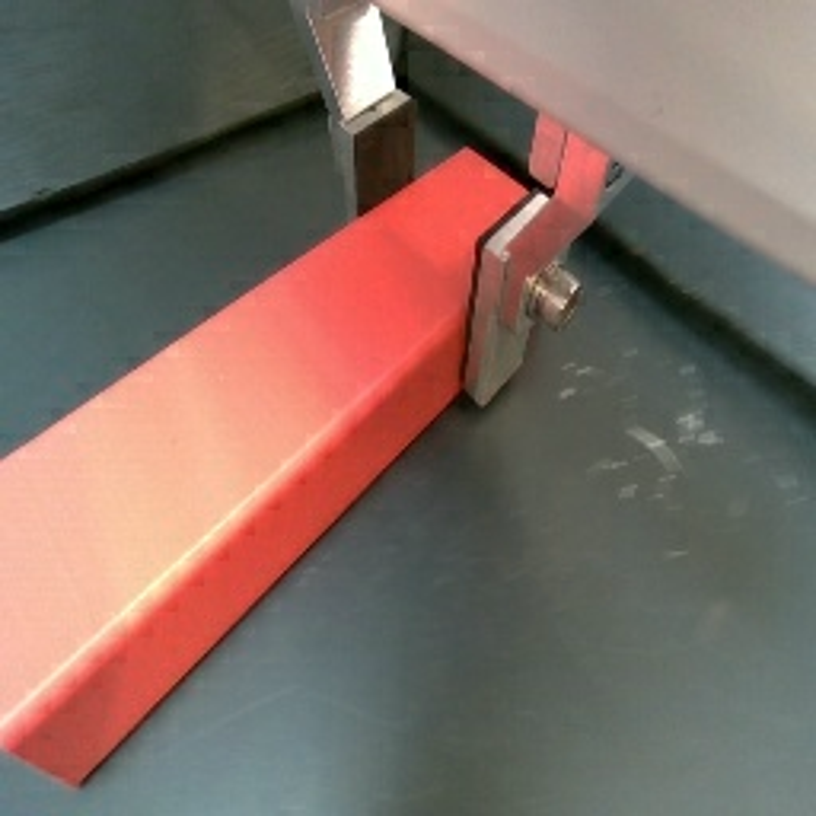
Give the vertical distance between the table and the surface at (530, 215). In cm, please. Roughly 4.6 cm
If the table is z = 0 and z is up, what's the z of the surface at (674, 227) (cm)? Roughly 1.8 cm
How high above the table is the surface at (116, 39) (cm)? Roughly 3.2 cm
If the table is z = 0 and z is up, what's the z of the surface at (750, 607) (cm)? Roughly 0.0 cm
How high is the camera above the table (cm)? Roughly 10.5 cm
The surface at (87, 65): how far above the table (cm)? Roughly 2.9 cm
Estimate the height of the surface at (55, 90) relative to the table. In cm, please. Roughly 2.6 cm
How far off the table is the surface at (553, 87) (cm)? Roughly 7.9 cm
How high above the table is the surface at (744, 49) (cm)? Roughly 8.8 cm
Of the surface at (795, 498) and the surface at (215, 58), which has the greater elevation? The surface at (215, 58)
